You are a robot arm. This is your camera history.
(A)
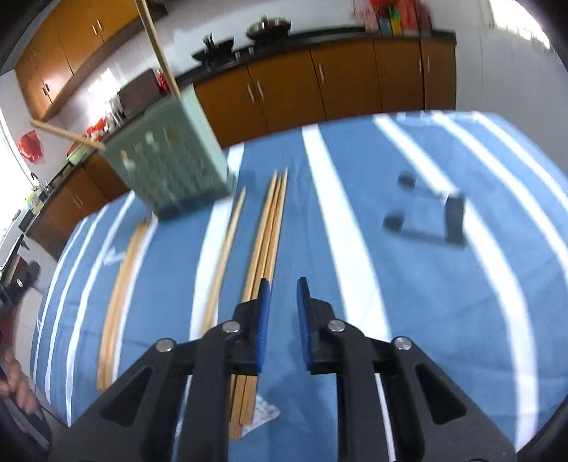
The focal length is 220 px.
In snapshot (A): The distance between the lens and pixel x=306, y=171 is 10.5 in.
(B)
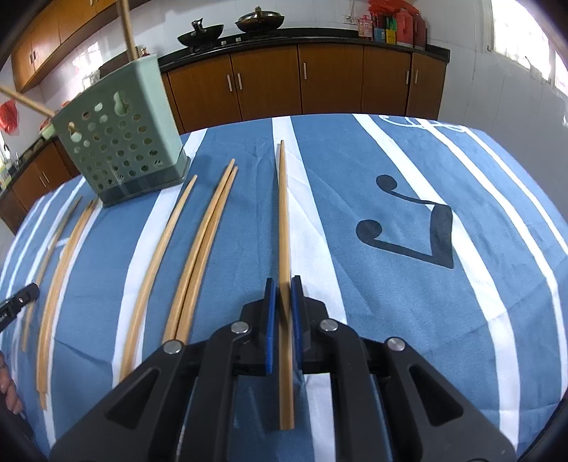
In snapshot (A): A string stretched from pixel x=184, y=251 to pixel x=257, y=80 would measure 48.4 in.
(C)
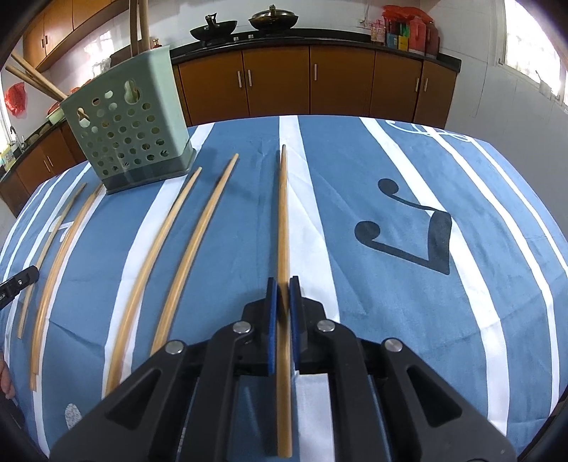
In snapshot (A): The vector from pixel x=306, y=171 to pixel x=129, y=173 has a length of 9.0 in.
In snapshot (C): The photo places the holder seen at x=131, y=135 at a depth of 6.7 in.
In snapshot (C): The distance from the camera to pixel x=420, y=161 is 9.0 in.
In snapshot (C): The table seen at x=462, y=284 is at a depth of 4.7 in.
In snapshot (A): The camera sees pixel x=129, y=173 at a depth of 8.6 in.
